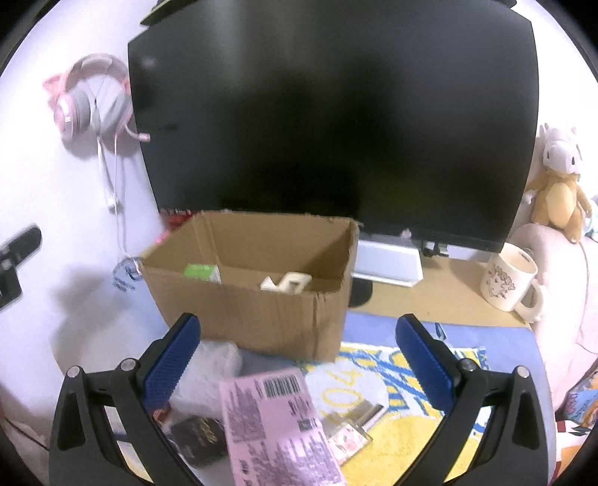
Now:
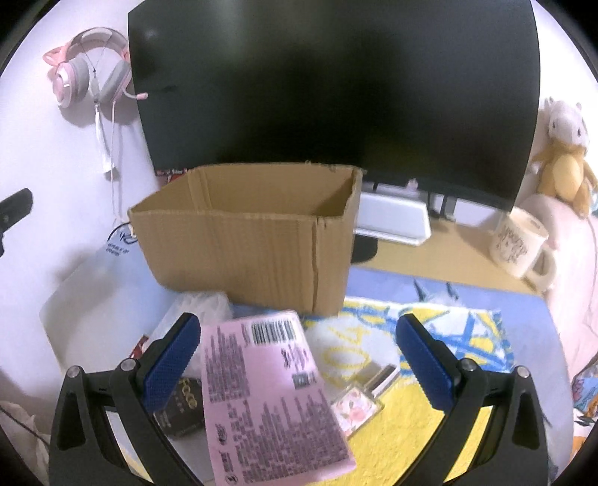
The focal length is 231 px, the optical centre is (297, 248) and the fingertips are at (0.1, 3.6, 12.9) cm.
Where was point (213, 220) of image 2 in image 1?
[225, 289]
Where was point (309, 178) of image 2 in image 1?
[309, 228]
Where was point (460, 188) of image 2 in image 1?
[451, 235]
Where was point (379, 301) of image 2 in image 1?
[372, 346]
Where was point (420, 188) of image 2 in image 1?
[413, 236]
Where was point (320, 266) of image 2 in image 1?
[320, 327]
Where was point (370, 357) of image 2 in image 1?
[362, 396]
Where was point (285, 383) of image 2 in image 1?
[292, 427]
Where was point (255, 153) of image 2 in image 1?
[255, 192]
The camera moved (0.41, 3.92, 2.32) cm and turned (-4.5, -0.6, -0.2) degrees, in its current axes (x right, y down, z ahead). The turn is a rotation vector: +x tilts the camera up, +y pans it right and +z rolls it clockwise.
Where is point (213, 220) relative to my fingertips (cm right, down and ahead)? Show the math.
Match in image 1: (225, 289)
Lens distortion: small
Corrected for the turn = (225, 289) rotated by (4.5, 0.6, 0.2) degrees = (228, 270)
Disparity in y = 270 - 220 = 50 px
Pixels from centre = 270 - 248 = 22 px
Depth = (focal length × move down - pixels from centre × move ahead) / disparity = (231 × 3.92 - 22 × 2.32) / 50 = (905.52 - 51.04) / 50 = 854.48 / 50 = 17.1 cm
Right of the camera ≈ -6.6 cm
Down from the camera ≈ -2.2 cm
From the fingertips = (right, down, depth) - fingertips = (-6.6, -2.2, 17.1) - (0.1, 3.6, 12.9) = (-6.7, -5.8, 4.2) cm
Is that point where the fingertips would close? no
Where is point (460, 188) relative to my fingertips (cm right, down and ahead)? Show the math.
Match in image 1: (451, 235)
Lens distortion: too large to triangulate
Depth ≈ 23.6 cm
Right of the camera ≈ 20.9 cm
Down from the camera ≈ -7.7 cm
From the fingertips = (right, down, depth) - fingertips = (20.9, -7.7, 23.6) - (0.1, 3.6, 12.9) = (20.8, -11.3, 10.7) cm
Is that point where the fingertips would close? no
